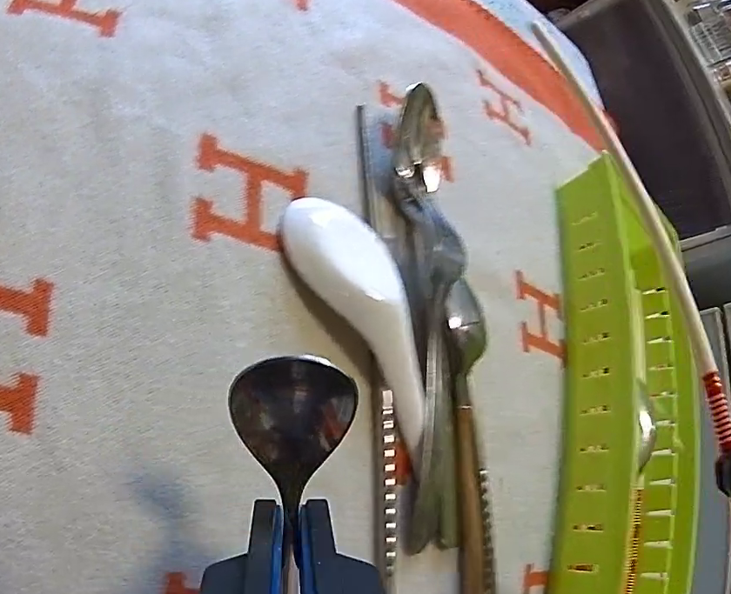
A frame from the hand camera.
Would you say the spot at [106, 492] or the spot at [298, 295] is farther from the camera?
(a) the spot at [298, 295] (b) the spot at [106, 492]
a
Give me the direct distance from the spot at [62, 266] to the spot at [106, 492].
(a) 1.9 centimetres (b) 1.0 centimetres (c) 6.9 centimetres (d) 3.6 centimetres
c
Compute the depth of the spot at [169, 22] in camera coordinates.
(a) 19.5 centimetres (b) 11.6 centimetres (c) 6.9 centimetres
a
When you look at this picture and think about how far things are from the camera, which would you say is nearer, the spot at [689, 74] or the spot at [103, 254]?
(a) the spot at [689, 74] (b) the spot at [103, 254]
b
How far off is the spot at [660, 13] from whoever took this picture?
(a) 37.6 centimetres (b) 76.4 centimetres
b
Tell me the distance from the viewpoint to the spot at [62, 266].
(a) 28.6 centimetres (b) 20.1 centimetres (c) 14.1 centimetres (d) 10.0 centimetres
c
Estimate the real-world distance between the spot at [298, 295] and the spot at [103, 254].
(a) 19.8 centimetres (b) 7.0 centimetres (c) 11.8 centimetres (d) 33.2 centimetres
b
